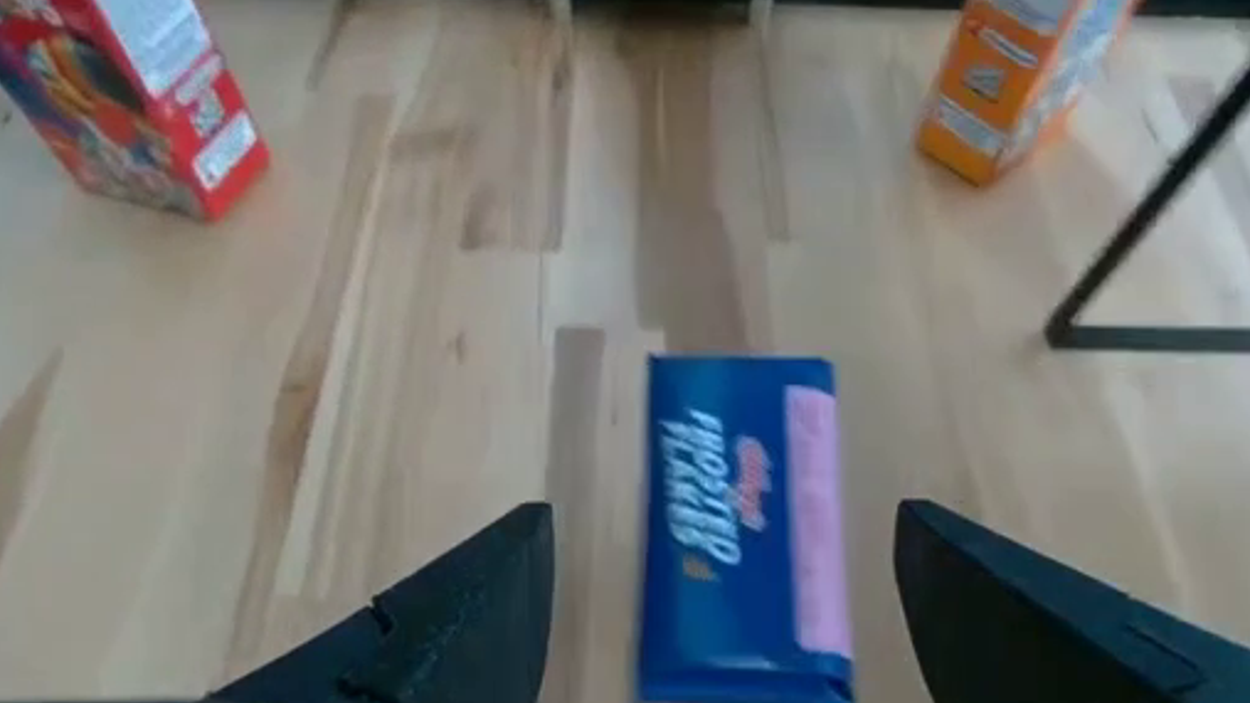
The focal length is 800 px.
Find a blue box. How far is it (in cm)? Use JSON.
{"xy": [745, 632], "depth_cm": 14.1}
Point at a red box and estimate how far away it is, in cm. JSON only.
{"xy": [82, 23], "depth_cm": 26.9}
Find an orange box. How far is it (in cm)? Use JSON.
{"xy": [1051, 1], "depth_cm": 29.8}
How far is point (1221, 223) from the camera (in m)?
0.37
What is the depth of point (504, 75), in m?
0.41
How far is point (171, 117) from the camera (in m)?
0.30
